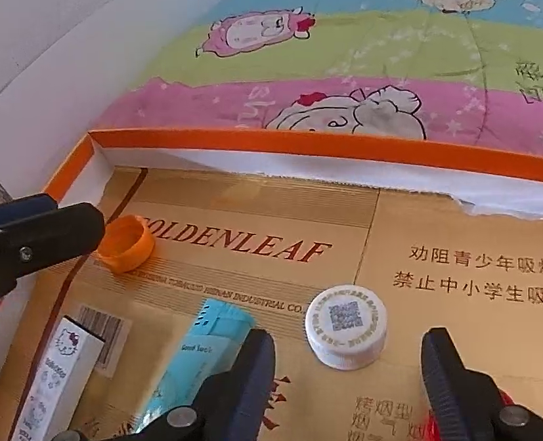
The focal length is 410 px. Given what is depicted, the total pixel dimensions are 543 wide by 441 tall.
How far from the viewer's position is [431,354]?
10.0cm

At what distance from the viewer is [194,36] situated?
1.300ft

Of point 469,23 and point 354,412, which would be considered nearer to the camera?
point 354,412

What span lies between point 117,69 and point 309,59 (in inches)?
7.88

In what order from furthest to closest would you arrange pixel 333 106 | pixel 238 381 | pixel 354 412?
pixel 333 106, pixel 354 412, pixel 238 381

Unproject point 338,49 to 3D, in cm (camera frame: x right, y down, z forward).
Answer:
(4.9, -13.7, 29.9)

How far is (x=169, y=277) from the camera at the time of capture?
0.618 feet

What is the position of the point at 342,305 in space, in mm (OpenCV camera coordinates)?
(25, 31, 141)

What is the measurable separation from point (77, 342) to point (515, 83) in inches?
11.85

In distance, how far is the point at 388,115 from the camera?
0.228 meters

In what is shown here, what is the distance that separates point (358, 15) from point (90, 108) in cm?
26.5

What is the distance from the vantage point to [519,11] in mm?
301

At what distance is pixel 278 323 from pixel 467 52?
0.246 meters

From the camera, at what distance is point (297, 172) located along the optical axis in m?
0.204

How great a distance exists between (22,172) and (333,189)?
0.856 feet

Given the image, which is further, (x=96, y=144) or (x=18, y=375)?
(x=96, y=144)

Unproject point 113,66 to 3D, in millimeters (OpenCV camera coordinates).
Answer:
(-164, -151, 362)

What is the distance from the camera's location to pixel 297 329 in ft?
0.504

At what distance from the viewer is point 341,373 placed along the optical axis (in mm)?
137

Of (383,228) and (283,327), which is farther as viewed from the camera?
(383,228)

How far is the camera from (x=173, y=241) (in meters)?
0.204

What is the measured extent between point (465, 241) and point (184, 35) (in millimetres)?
377

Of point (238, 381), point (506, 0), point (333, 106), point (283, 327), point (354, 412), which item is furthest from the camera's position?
point (506, 0)
